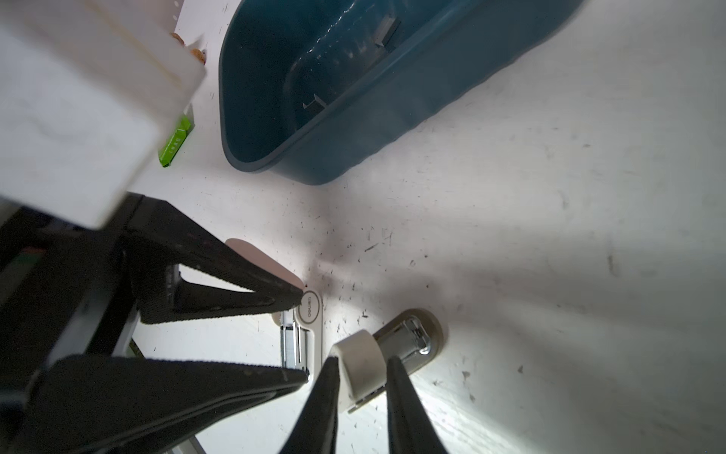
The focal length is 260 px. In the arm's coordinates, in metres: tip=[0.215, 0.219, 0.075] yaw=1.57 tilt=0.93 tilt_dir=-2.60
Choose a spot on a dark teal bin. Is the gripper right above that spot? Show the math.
Dark teal bin: pixel (301, 51)
Where the gripper would land: (368, 365)
Gap right in the picture: about -0.094 m
Gap up in the picture: about 0.238 m
Picture right, in the arm's axes = (cos(yaw), sin(yaw)) = (cos(1.57), sin(1.57)) = (0.001, 1.000)
Picture up, in the arm's axes = (-sin(yaw), cos(yaw)) = (-1.000, 0.001)
Move = gap right * picture right + gap up * picture up = -0.094 * (0.001, 1.000) + 0.238 * (-1.000, 0.001) = (-0.238, -0.094) m
New position = tip + move = (0.215, 0.219) + (-0.238, -0.094) = (-0.023, 0.125) m
Length of the move = sqrt((-0.238)^2 + (-0.094)^2) = 0.256 m
Lined up (within 0.02 m)? 0.256 >= 0.02, so no
